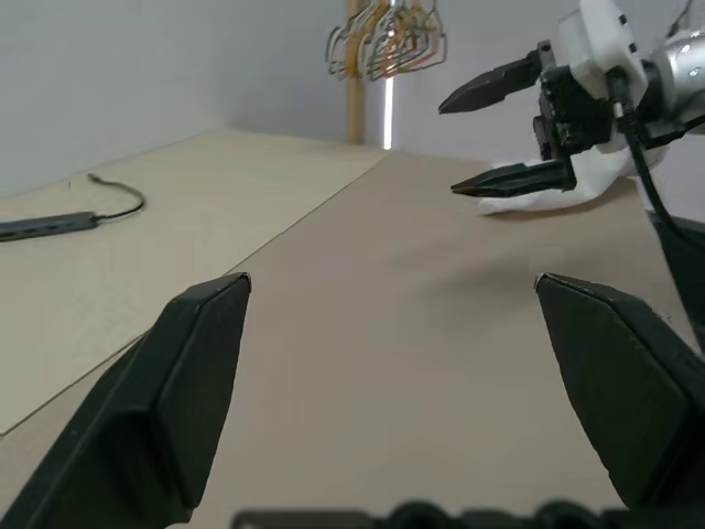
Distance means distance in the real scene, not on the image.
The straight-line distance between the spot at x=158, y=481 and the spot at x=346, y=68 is 0.744 m.
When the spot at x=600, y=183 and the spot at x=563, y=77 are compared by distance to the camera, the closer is the spot at x=563, y=77.
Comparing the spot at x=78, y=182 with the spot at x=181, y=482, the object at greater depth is the spot at x=78, y=182.
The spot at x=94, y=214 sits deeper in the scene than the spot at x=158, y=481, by 0.446 m.
